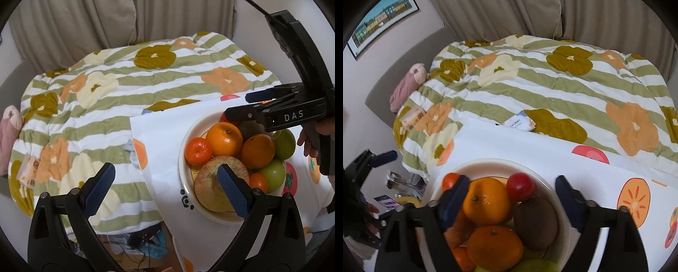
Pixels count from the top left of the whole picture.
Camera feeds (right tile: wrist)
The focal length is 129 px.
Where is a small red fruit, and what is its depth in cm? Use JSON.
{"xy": [520, 186], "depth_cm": 12.8}
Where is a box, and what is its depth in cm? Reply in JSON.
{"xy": [411, 117], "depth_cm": 55.3}
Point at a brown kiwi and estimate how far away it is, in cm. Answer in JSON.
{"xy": [534, 223], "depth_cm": 11.1}
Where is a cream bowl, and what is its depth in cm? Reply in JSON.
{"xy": [561, 223], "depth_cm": 11.1}
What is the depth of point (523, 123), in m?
0.434
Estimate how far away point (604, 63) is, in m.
0.398
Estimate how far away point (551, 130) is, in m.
0.411
